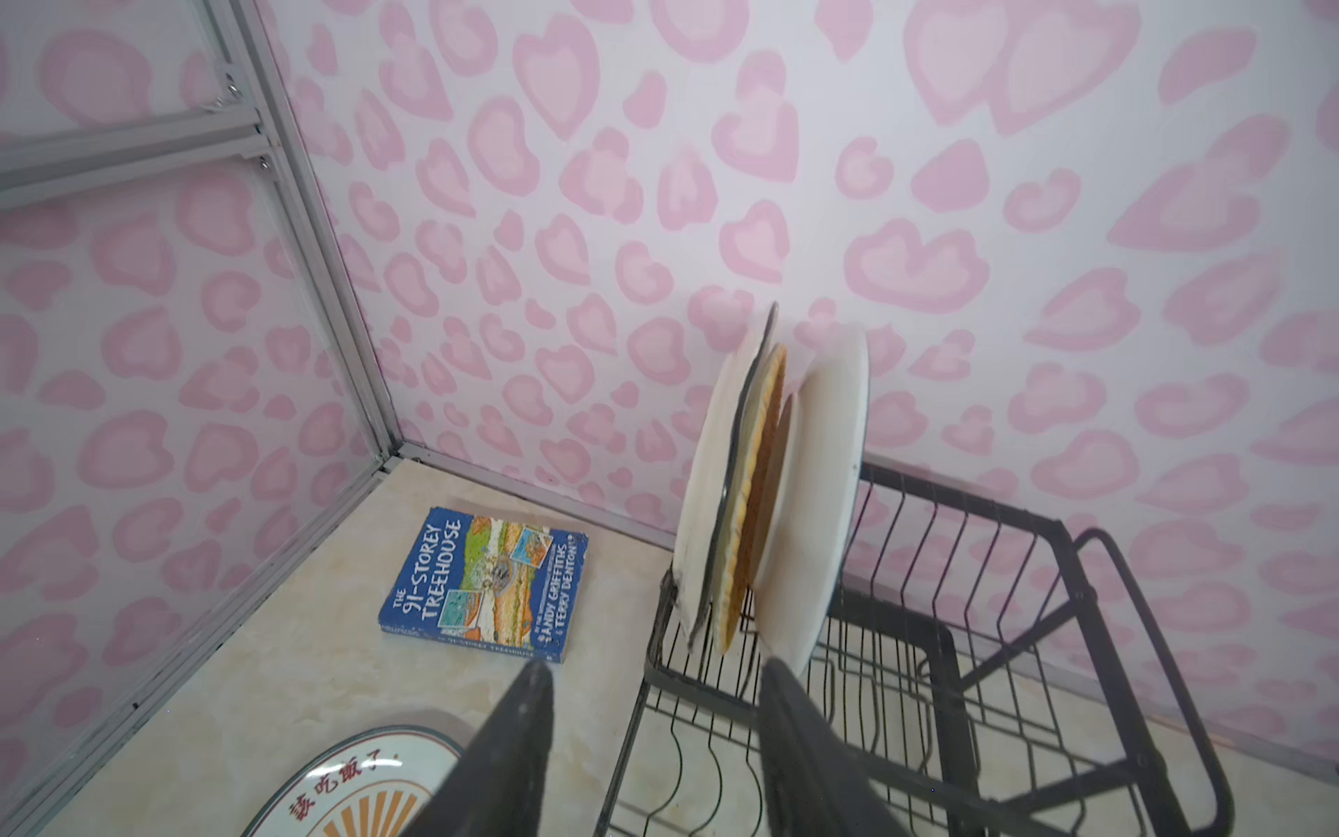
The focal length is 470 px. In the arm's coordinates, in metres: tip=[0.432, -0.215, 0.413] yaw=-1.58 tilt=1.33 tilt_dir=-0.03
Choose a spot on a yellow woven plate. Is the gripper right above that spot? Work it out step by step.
Yellow woven plate: at (757, 492)
Where the gripper would land: below the picture
Offset right in the picture ~ 0.065 m
Offset up in the picture ~ 0.119 m
Picture right, in the arm's axes = (cos(yaw), sin(yaw)) = (cos(-1.58), sin(-1.58)) = (-0.009, -1.000)
Picture up, in the arm's axes = (-sin(yaw), cos(yaw)) = (1.000, -0.009)
Move = offset right * picture right + offset up * picture up = 0.065 * (-0.009, -1.000) + 0.119 * (1.000, -0.009) = (0.118, -0.066) m
Goal = tip + move = (0.432, -0.215) + (0.118, -0.066) = (0.550, -0.281) m
Length of the move = sqrt(0.118**2 + (-0.066)**2) = 0.135 m
Lined up (within 0.02 m)? 0.135 >= 0.02, so no
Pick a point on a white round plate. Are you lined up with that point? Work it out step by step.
White round plate: at (818, 508)
Where the gripper would land: below the picture
Offset right in the picture ~ 0.081 m
Offset up in the picture ~ 0.093 m
Picture right, in the arm's axes = (cos(yaw), sin(yaw)) = (cos(-1.58), sin(-1.58)) = (-0.009, -1.000)
Picture up, in the arm's axes = (-sin(yaw), cos(yaw)) = (1.000, -0.009)
Move = offset right * picture right + offset up * picture up = 0.081 * (-0.009, -1.000) + 0.093 * (1.000, -0.009) = (0.092, -0.082) m
Goal = tip + move = (0.432, -0.215) + (0.092, -0.082) = (0.524, -0.297) m
Length of the move = sqrt(0.092**2 + (-0.082)**2) = 0.123 m
Lined up (within 0.02 m)? 0.123 >= 0.02, so no
